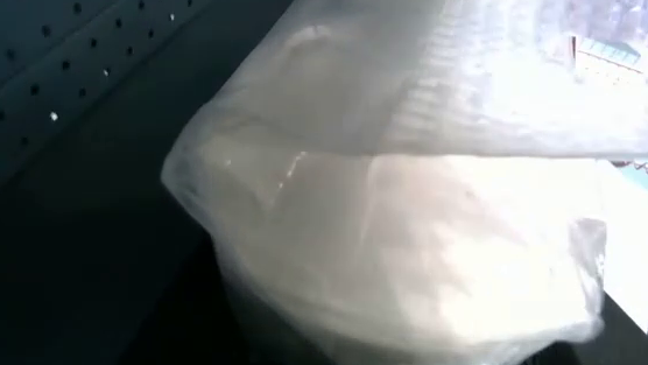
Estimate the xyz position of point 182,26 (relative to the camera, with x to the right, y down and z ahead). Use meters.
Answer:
(-0.124, -0.136, 0.343)

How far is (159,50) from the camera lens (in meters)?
0.325

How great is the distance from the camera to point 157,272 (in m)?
0.229

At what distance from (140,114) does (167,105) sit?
0.020 meters

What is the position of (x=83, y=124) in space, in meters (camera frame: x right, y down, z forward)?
(-0.171, -0.041, 0.277)

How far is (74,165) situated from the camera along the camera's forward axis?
26.0 cm

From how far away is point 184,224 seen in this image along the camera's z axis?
24.7 cm

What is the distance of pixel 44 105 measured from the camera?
254mm

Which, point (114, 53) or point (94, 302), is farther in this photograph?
point (114, 53)

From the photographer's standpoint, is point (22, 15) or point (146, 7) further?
point (146, 7)

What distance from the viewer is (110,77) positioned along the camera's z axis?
0.292 meters

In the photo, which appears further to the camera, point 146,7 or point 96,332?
point 146,7

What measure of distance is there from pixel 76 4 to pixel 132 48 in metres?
0.051

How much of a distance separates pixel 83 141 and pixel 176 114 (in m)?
0.064

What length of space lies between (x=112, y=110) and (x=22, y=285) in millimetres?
132

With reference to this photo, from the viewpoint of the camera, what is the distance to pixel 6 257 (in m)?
0.223

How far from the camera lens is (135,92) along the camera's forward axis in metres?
0.298

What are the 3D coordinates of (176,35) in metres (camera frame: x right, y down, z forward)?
(-0.127, -0.127, 0.338)

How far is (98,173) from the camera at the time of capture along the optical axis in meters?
0.259

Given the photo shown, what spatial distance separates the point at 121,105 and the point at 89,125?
27 millimetres

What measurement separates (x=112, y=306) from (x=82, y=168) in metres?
0.099
